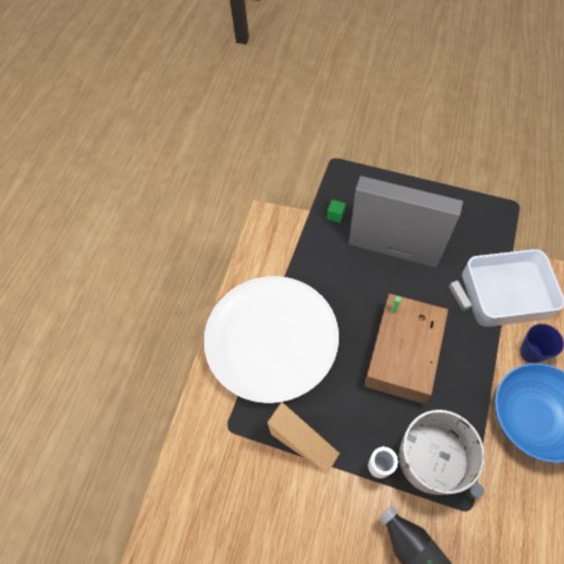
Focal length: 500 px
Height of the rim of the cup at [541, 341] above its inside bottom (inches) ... 2.6 inches
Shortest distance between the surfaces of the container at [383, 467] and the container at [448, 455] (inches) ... 0.4 inches
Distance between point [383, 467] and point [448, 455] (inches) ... 4.5 inches
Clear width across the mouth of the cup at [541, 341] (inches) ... 2.4 inches
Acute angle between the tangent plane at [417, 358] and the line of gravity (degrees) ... 90°
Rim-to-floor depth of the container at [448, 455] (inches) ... 3.0 inches
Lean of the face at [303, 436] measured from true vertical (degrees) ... 50°
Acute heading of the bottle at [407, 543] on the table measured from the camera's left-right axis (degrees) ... 53°
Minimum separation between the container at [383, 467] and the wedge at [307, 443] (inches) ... 2.1 inches
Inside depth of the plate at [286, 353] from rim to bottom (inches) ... 0.8 inches
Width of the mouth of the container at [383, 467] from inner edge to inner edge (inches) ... 1.3 inches
